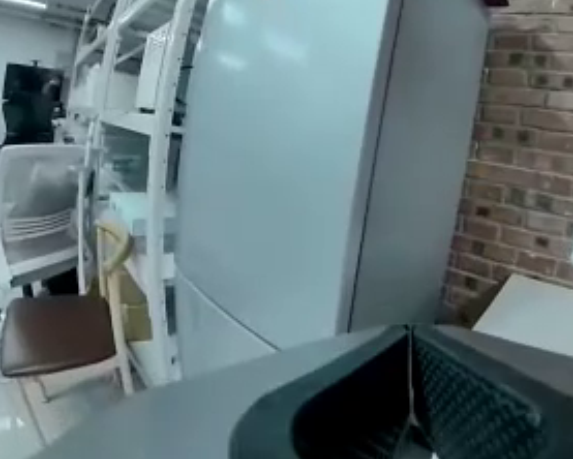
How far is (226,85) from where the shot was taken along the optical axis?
58.8 centimetres

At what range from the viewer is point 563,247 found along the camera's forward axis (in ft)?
2.030

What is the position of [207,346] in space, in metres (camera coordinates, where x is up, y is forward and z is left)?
(-0.267, 0.753, 0.187)

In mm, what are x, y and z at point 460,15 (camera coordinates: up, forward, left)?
(455, 489, -336)

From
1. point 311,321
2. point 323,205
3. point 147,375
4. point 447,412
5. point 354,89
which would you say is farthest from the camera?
point 147,375

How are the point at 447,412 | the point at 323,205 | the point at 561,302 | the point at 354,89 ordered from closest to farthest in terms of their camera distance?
1. the point at 447,412
2. the point at 354,89
3. the point at 323,205
4. the point at 561,302

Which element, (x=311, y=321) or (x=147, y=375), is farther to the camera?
(x=147, y=375)

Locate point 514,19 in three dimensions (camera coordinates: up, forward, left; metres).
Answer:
(0.617, 0.611, -0.620)

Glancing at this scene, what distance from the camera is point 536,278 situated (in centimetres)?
68.8

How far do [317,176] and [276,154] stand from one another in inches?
3.71

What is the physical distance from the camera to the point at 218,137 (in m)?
0.617

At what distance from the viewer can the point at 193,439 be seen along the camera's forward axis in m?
0.065

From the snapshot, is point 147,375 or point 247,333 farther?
point 147,375

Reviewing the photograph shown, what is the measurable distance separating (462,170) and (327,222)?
51.9 centimetres

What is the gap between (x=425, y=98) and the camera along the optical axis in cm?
47.5

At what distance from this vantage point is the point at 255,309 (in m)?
0.577

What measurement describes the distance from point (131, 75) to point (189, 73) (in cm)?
110.1

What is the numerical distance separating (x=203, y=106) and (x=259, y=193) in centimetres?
26.8

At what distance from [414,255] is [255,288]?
321 mm

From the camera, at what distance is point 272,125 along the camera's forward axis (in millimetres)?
494

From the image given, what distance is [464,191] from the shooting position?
32.33 inches

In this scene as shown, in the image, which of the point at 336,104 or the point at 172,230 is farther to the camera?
the point at 172,230

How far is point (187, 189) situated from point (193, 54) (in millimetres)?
340
